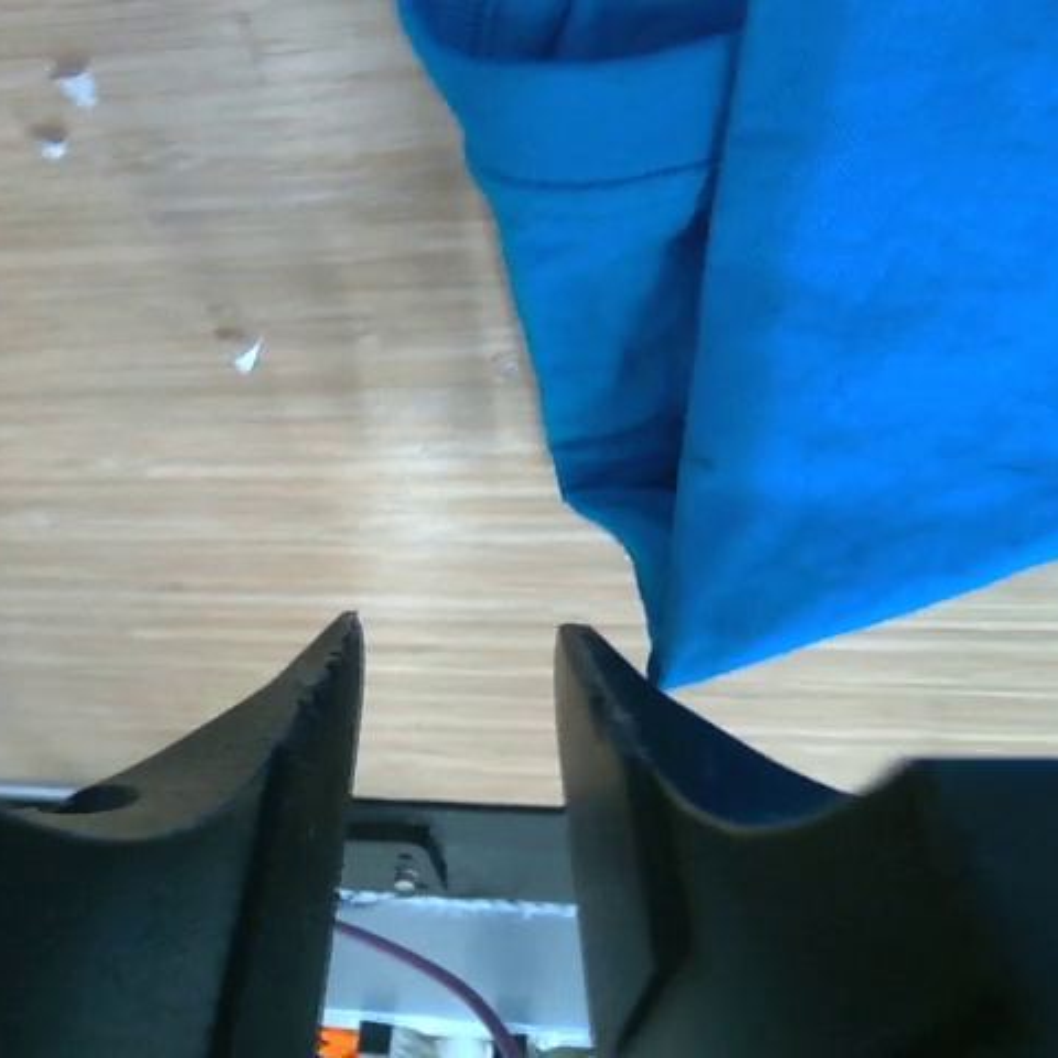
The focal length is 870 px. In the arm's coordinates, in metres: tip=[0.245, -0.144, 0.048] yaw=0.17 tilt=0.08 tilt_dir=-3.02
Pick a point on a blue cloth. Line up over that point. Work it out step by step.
Blue cloth: at (847, 254)
Where the gripper would land: (482, 470)
Offset right in the image ≈ 0.049 m
Offset up in the image ≈ 0.063 m
Image right, in the arm's axes = (cos(yaw), sin(yaw)) = (cos(0.17), sin(0.17)) = (0.986, 0.169)
Image up, in the arm's axes = (-sin(yaw), cos(yaw)) = (-0.169, 0.986)
Move = offset right × image right + offset up × image up = 0.049 × (0.986, 0.169) + 0.063 × (-0.169, 0.986) = (0.038, 0.070) m
New position = tip + move = (0.245, -0.144) + (0.038, 0.070) = (0.283, -0.074) m
Distance to move = √(0.038² + 0.070²) = 0.080 m
Lined up before moving (within 0.02 m)? 0.080 ≥ 0.02, so no
